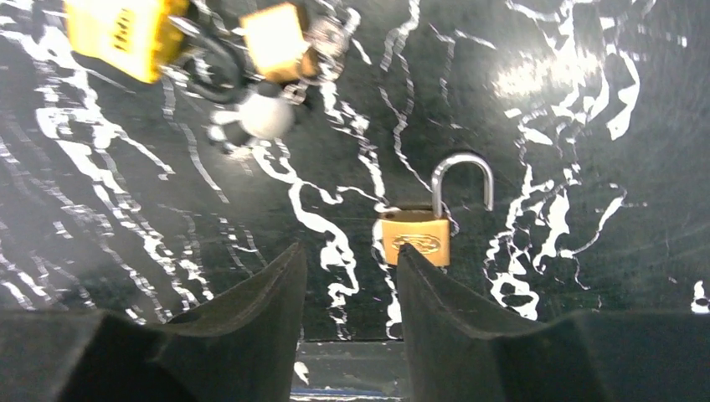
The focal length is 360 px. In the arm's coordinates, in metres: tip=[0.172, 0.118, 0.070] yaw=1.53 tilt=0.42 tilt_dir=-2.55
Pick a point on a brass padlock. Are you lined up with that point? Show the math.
Brass padlock: pixel (275, 27)
Going straight down, the gripper lands at: (378, 184)
Offset right in the image: about -0.045 m
Offset up in the image: about 0.078 m
Image right, in the arm's axes = (cos(yaw), sin(yaw)) = (cos(1.53), sin(1.53)) = (0.041, 0.999)
Image up, in the arm's axes = (-sin(yaw), cos(yaw)) = (-0.999, 0.041)
Move = offset right * image right + offset up * image up = -0.045 * (0.041, 0.999) + 0.078 * (-0.999, 0.041) = (-0.080, -0.042) m
Target = tip + move = (0.172, 0.118) + (-0.080, -0.042) = (0.092, 0.076) m
Distance to move = sqrt((-0.080)^2 + (-0.042)^2) = 0.090 m
Lined up (within 0.02 m)? 0.090 >= 0.02, so no
